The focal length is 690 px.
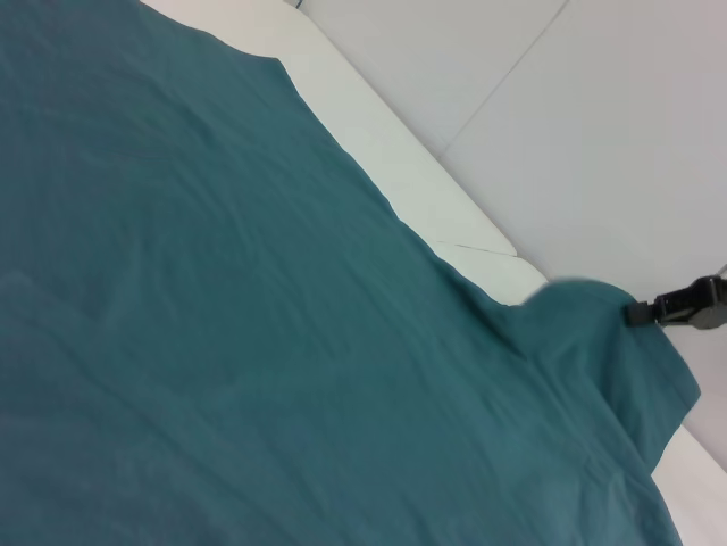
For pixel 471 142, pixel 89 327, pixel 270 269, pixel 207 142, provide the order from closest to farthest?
pixel 89 327 → pixel 270 269 → pixel 207 142 → pixel 471 142

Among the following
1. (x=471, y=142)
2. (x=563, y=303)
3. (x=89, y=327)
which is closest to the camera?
(x=89, y=327)

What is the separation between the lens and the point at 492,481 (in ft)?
1.411

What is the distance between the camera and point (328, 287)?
1.579 feet

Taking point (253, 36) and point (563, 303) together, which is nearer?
point (563, 303)

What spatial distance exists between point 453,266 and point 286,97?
0.248 m

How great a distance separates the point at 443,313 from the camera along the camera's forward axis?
576 mm

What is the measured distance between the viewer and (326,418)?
36.9 centimetres

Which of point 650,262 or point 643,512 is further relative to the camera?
point 650,262

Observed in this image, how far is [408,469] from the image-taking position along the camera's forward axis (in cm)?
38.4

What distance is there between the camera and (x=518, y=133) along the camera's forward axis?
922 mm

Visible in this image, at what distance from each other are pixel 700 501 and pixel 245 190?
1.632 feet

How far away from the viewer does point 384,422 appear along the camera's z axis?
1.320 feet

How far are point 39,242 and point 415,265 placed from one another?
350mm

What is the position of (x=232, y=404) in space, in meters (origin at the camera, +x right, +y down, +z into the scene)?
(-0.059, 0.060, 0.330)

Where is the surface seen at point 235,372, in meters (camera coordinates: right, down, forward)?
(-0.060, 0.048, 0.349)

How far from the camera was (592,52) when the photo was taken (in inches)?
34.17

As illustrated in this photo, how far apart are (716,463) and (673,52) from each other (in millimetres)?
467

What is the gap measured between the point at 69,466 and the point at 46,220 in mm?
144

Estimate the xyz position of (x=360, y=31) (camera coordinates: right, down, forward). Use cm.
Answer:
(0.8, -38.3, 108.2)

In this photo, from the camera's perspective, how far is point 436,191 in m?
0.860

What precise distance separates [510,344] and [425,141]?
1.582 ft

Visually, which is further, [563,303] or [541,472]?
[563,303]
